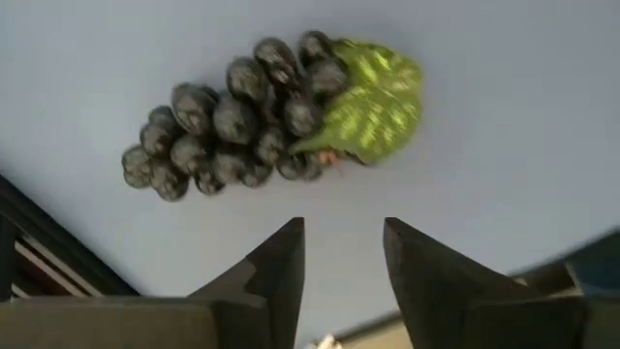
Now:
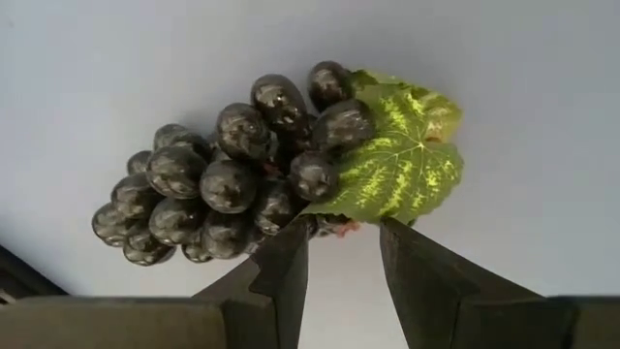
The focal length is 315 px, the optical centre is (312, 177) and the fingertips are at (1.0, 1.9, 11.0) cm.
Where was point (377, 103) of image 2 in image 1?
[352, 60]
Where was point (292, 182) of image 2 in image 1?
[285, 121]
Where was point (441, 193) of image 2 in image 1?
[407, 130]
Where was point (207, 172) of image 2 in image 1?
[220, 107]
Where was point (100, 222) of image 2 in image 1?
[127, 161]
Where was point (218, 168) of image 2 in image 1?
[228, 104]
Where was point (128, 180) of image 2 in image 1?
[152, 124]
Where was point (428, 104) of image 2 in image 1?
[396, 66]
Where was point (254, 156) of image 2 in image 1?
[256, 98]
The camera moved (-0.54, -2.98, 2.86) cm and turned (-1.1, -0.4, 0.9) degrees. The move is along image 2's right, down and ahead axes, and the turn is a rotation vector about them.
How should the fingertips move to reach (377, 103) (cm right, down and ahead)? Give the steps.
Match in image 1: (352, 60)
Lens distortion: small
With the camera's turn undone = (352, 60) rotated by (1.1, 0.4, -0.9) degrees = (353, 52)
Shift in y = 52 - 103 = -51 px
Pixels from centre = 52 - 177 = -125 px
Depth = (focal length * move down - pixels from centre * move ahead) / shift = (315 * (-2.98) - (-125) * 2.86) / (-51) = (-938.7 - (-357.5)) / (-51) = -581.2 / (-51) = 11.4 cm
Right of the camera = (x - centre x) * depth / focal length = (377 - 312) * 11.4 / 315 = 2.4 cm
Down from the camera = (y - centre y) * depth / focal length = (103 - 177) * 11.4 / 315 = -2.7 cm
From the fingertips = (right, down, depth) - fingertips = (2.4, -2.7, 11.4) - (1.0, 1.9, 11.0) = (1.4, -4.6, 0.4) cm
If I closed now, would that point be between the fingertips? no
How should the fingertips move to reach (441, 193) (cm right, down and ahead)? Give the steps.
Match in image 1: (407, 130)
Lens distortion: small
With the camera's turn undone = (407, 130) rotated by (1.1, 0.4, -0.9) degrees = (409, 122)
Shift in y = 122 - 193 = -71 px
Pixels from centre = 122 - 177 = -55 px
Depth = (focal length * move down - pixels from centre * move ahead) / shift = (315 * (-2.98) - (-55) * 2.86) / (-71) = (-938.7 - (-157.3)) / (-71) = -781.4 / (-71) = 11.0 cm
Right of the camera = (x - centre x) * depth / focal length = (441 - 312) * 11.0 / 315 = 4.5 cm
Down from the camera = (y - centre y) * depth / focal length = (193 - 177) * 11.0 / 315 = 0.6 cm
From the fingertips = (right, down, depth) - fingertips = (4.5, 0.6, 11.0) - (1.0, 1.9, 11.0) = (3.5, -1.3, 0.0) cm
If I closed now, would that point be between the fingertips? maybe
